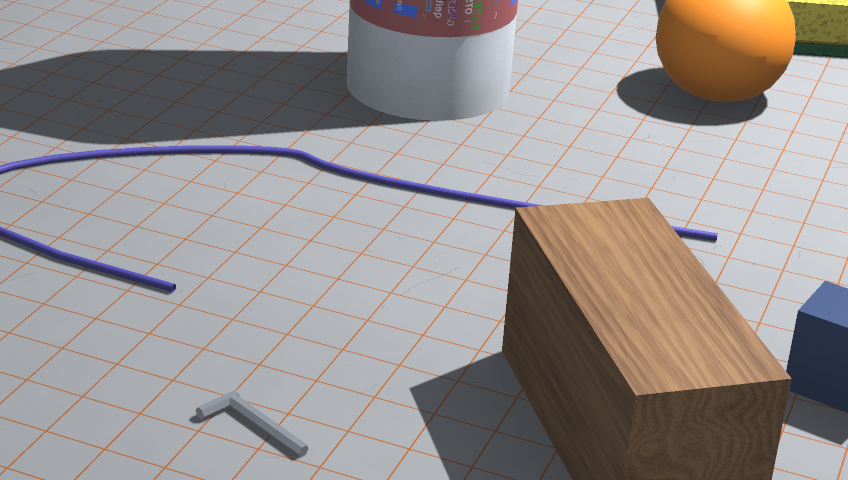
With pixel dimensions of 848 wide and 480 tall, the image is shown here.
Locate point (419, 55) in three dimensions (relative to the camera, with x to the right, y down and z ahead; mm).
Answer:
(-2, -81, 734)

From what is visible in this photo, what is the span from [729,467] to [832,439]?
7.7 centimetres

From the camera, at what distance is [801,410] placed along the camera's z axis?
0.57m

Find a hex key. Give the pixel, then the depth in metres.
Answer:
[254, 418], 0.539 metres

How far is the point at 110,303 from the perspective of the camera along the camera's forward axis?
0.60 metres

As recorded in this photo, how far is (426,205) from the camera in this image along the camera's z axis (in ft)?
2.23

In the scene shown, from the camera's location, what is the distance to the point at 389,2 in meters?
0.73

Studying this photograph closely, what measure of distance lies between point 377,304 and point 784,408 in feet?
0.58

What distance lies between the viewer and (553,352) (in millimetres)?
533

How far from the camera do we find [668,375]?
1.565ft

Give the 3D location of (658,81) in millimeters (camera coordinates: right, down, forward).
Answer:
(112, -76, 801)

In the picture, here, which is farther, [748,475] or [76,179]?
[76,179]

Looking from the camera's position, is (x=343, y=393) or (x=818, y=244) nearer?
(x=343, y=393)

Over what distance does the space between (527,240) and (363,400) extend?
2.99 inches

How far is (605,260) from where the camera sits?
532mm

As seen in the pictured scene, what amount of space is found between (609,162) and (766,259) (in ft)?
0.31

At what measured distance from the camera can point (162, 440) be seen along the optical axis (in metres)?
0.53
